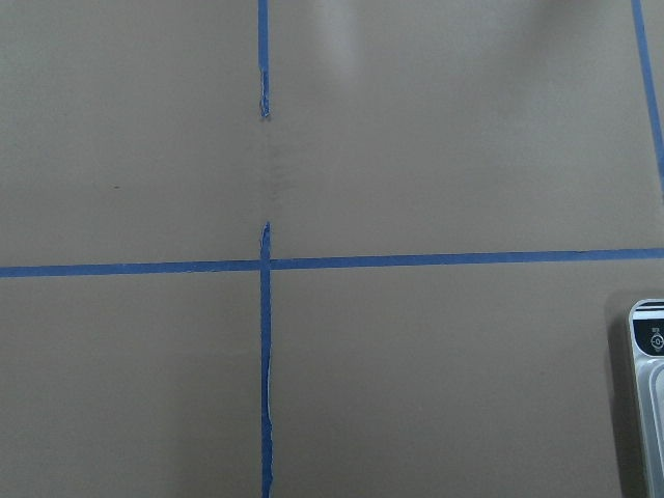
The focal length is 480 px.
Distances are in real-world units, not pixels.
Any idea how far the point at (515,198) is from the point at (100,86)? Reply in plain English.
43.1 centimeters or so.
What distance is the point at (350,189) from the camera at? Reply in plain English.
About 47.5 centimeters.
what depth is the point at (94,272) at
Reply in plain English.
Close to 45.7 centimeters.
Measure the straight-line distance from the point at (3,371) to the point at (94,272). Reply in plain English.
About 12.0 centimeters.
Distance of the point at (515,198) from the lens? Reply in plain English.
The point at (515,198) sits about 47.6 centimeters away.
Let me know the depth of the point at (354,141). Reply in plain English.
48.3 centimeters or so.
Tell me the distance between the point at (182,307) and the point at (354,141). Reply in plain English.
Straight line: 23.2 centimeters.
